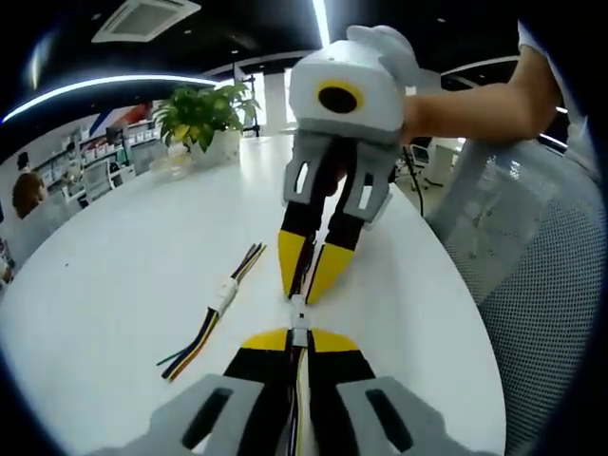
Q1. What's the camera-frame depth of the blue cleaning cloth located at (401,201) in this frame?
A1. I can't find the blue cleaning cloth in this picture.

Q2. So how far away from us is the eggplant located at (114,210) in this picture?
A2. I can't see the eggplant here.

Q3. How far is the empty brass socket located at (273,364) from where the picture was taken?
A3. I don't see an empty brass socket.

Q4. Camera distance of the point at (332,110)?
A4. I'd estimate 4 inches.

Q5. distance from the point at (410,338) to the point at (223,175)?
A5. I'd say 21 inches.

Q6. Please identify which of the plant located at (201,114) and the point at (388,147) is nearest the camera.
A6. It's the point at (388,147).

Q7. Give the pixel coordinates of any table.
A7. (133,246)

